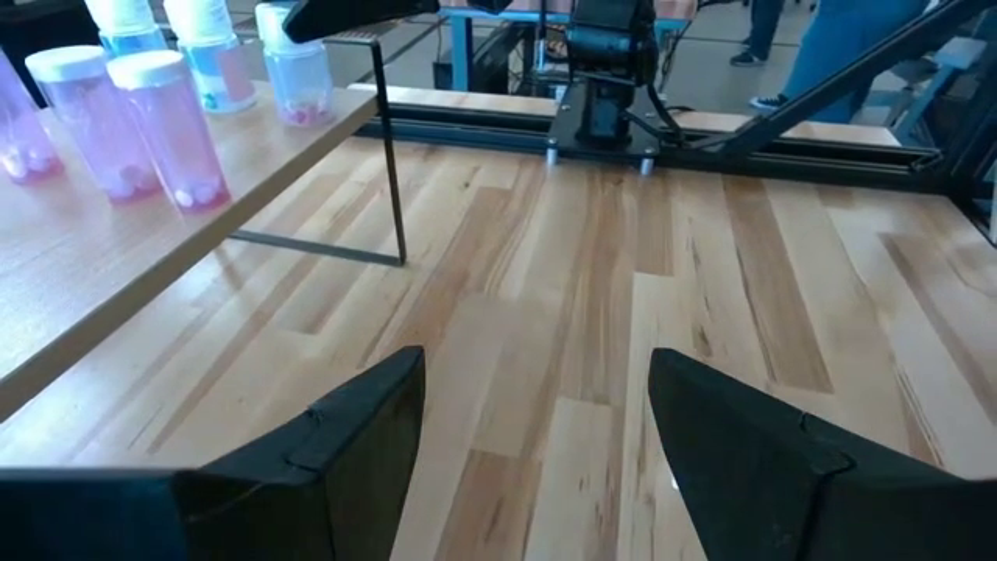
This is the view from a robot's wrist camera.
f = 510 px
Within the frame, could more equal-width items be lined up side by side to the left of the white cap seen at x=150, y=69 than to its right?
No
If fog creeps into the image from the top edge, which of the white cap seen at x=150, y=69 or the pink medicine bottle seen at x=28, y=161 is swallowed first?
The white cap
